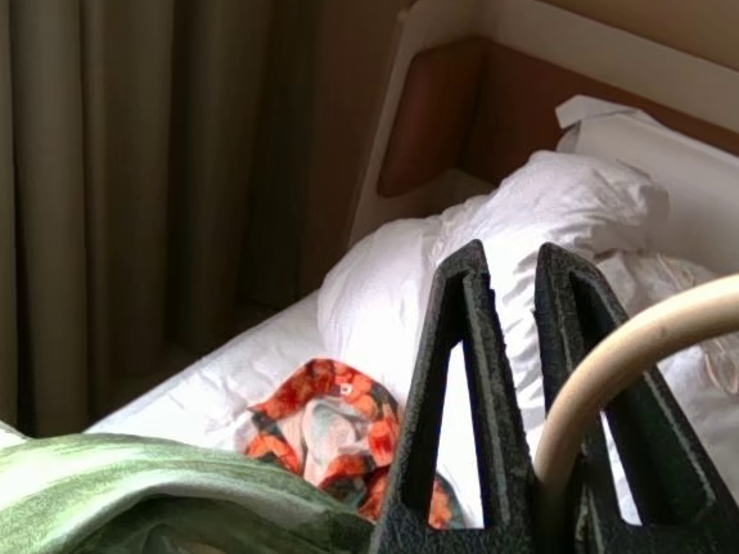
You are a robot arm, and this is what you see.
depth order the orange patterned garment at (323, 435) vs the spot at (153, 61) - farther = the spot at (153, 61)
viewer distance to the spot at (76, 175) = 1.76 m
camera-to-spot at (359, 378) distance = 1.21 m
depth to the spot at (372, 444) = 1.09 m
